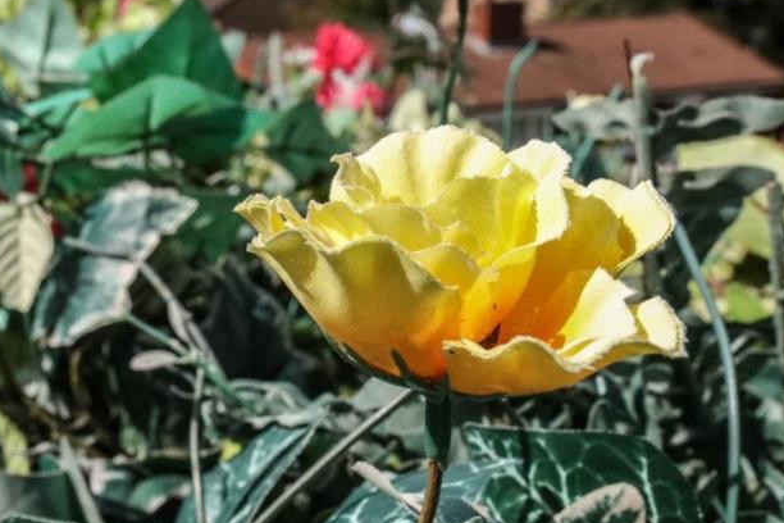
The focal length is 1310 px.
**What is the longest measurement of the yellow flower seen at (472, 264)? Measure in meters. Leave out the unit.**
0.076

**Between the green stem seen at (728, 378) and the yellow flower seen at (472, 264), which is further from where the shot was taken?**
green stem

**Tell me the distance between the green stem seen at (728, 378) and the yellow flower seen at (472, 264). Measure in meters. Leave out the unit.**
0.094

